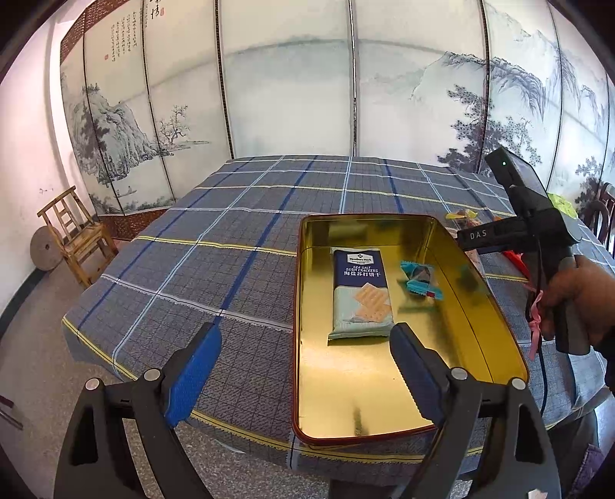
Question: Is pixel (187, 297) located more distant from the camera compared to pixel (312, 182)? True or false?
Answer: False.

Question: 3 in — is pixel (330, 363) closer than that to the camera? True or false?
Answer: False.

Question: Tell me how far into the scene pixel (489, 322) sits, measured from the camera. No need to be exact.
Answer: 6 in.

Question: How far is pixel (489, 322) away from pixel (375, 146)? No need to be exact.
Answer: 30 in.

